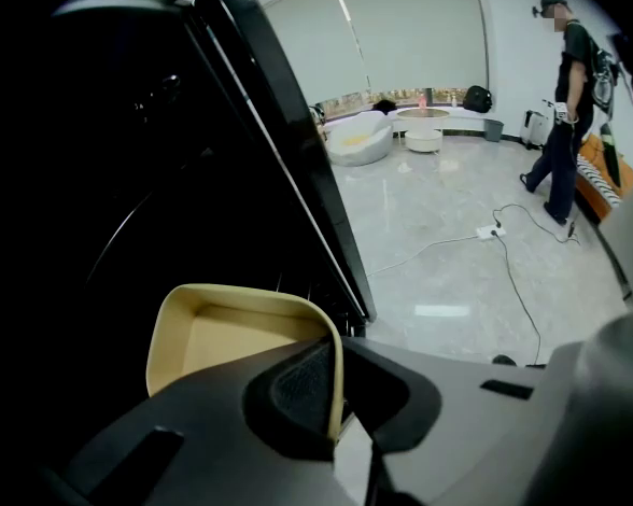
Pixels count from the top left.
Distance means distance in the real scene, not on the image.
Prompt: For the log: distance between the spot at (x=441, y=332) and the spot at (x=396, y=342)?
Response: approx. 9.1 in

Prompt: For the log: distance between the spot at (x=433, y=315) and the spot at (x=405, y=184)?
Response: approx. 46.2 in

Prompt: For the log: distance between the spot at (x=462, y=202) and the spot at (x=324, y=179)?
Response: approx. 54.4 in

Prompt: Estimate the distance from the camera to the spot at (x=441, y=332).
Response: approx. 23.8 in

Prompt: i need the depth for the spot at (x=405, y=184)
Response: approx. 51.6 in

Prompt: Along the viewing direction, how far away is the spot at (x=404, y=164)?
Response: approx. 59.7 in

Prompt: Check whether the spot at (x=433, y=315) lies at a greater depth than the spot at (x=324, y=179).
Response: yes

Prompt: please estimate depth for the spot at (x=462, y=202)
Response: approx. 37.9 in

